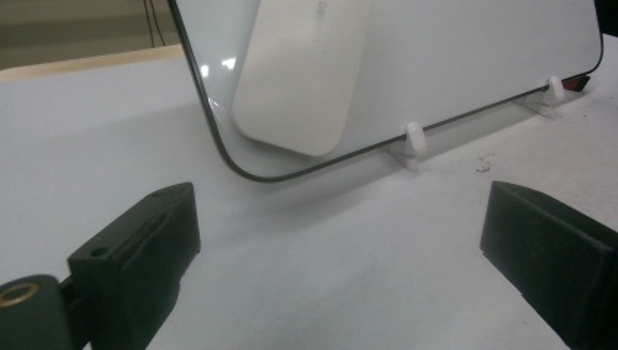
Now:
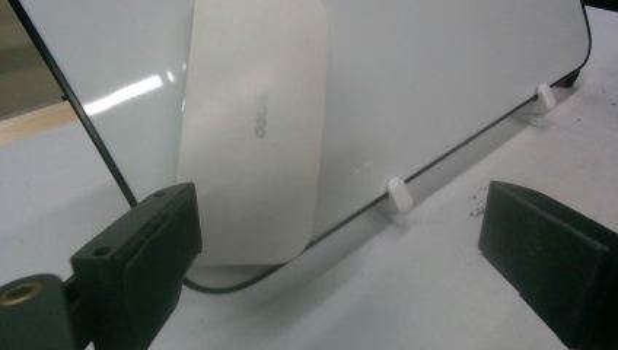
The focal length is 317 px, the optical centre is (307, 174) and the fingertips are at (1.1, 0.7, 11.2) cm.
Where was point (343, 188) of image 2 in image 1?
[369, 120]
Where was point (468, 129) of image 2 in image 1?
[482, 99]
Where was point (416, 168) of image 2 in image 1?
[433, 120]
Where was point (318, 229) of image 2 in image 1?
[343, 147]
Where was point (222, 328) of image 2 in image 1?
[247, 221]
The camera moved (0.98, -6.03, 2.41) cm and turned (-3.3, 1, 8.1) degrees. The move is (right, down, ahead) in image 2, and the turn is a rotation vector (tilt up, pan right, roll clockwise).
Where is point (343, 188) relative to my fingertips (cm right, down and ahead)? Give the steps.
In image 1: (369, 120)
Lens distortion: small
Without the rotation = (369, 120) rotated by (3.3, -1, -8.1) degrees = (354, 93)
Shift in y = 93 - 188 = -95 px
Pixels from centre = 93 - 174 = -81 px
Depth = (focal length * move down - pixels from centre * move ahead) / shift = (317 * (-6.03) - (-81) * 2.41) / (-95) = (-1911.51 - (-195.21)) / (-95) = -1716.3 / (-95) = 18.1 cm
Right of the camera = (x - centre x) * depth / focal length = (343 - 307) * 18.1 / 317 = 2.1 cm
Down from the camera = (y - centre y) * depth / focal length = (188 - 174) * 18.1 / 317 = 0.8 cm
Offset = (right, down, depth) - fingertips = (2.1, 0.8, 18.1) - (1.1, 0.7, 11.2) = (1.0, 0.1, 6.9) cm
Would closing now pinch that exact spot? no
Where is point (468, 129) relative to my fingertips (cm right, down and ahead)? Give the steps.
In image 1: (482, 99)
Lens distortion: small
Without the rotation = (482, 99) rotated by (3.3, -1, -8.1) degrees = (464, 56)
Shift in y = 56 - 129 = -73 px
Pixels from centre = 56 - 174 = -118 px
Depth = (focal length * move down - pixels from centre * move ahead) / shift = (317 * (-6.03) - (-118) * 2.41) / (-73) = (-1911.51 - (-284.38)) / (-73) = -1627.13 / (-73) = 22.3 cm
Right of the camera = (x - centre x) * depth / focal length = (468 - 307) * 22.3 / 317 = 11.3 cm
Down from the camera = (y - centre y) * depth / focal length = (129 - 174) * 22.3 / 317 = -3.2 cm
Offset = (right, down, depth) - fingertips = (11.3, -3.2, 22.3) - (1.1, 0.7, 11.2) = (10.2, -3.9, 11.1) cm
Would closing now pinch that exact spot? no
